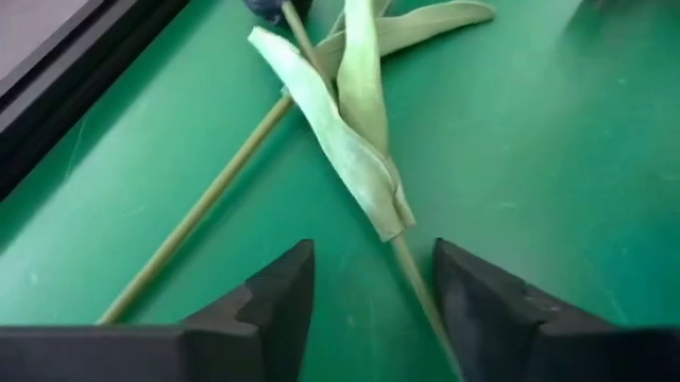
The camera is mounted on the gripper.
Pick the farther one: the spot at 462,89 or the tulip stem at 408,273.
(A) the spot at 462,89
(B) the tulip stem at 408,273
A
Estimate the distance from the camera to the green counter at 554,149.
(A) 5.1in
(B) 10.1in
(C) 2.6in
A
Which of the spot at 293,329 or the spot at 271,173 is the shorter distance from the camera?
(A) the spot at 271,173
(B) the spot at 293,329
B
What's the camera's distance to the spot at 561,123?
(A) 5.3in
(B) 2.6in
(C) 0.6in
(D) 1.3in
A
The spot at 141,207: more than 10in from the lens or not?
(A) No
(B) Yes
A
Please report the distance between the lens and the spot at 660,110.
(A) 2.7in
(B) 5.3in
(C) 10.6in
B
